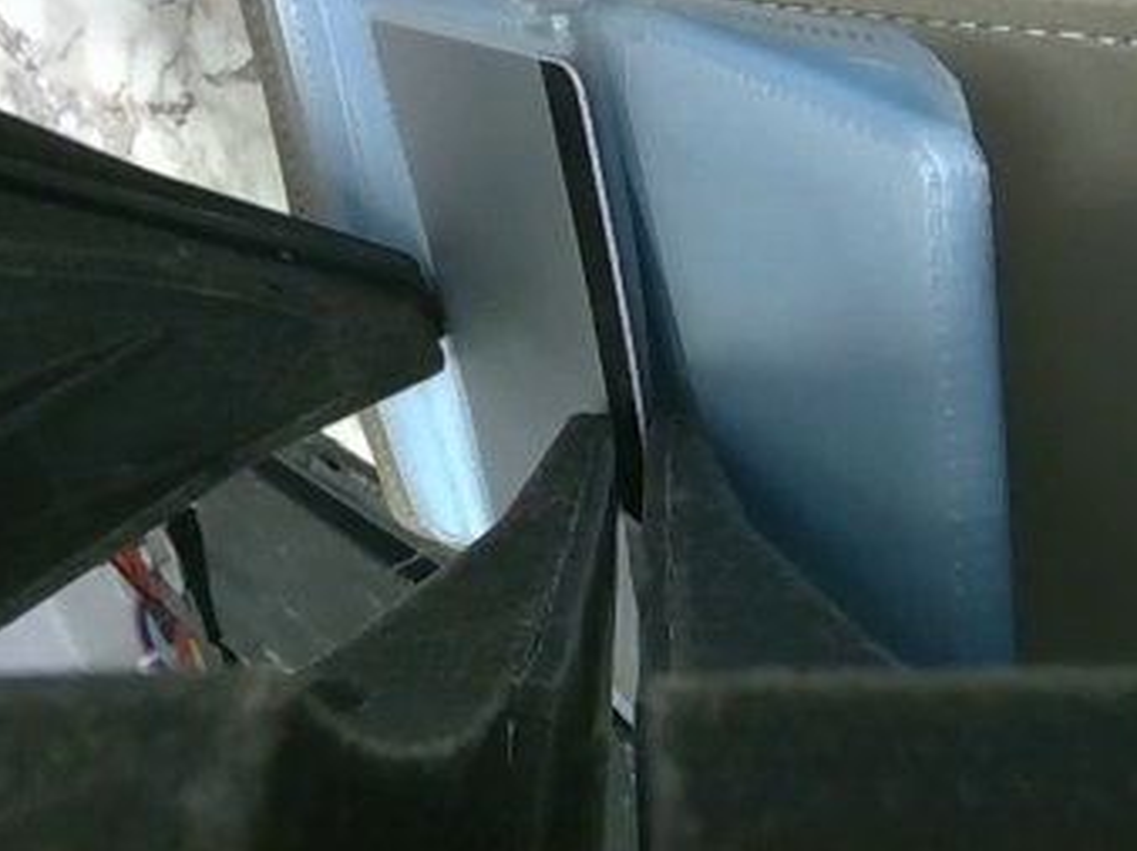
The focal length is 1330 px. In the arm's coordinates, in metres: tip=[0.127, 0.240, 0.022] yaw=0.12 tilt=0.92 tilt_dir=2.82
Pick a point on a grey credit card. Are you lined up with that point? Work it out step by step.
Grey credit card: pixel (496, 129)
Going straight down, the gripper lands at: (720, 403)
Gap right in the picture ≈ -0.022 m
Gap up in the picture ≈ 0.032 m
Picture right, in the arm's axes = (cos(yaw), sin(yaw)) = (cos(0.12), sin(0.12)) = (0.993, 0.120)
Picture up, in the arm's axes = (-sin(yaw), cos(yaw)) = (-0.120, 0.993)
Move = gap right × picture right + gap up × picture up = -0.022 × (0.993, 0.120) + 0.032 × (-0.120, 0.993) = (-0.026, 0.029) m
Target = tip + move = (0.127, 0.240) + (-0.026, 0.029) = (0.101, 0.269) m
Distance to move = √((-0.026)² + 0.029²) = 0.039 m
Lined up (within 0.02 m)? 0.039 ≥ 0.02, so no
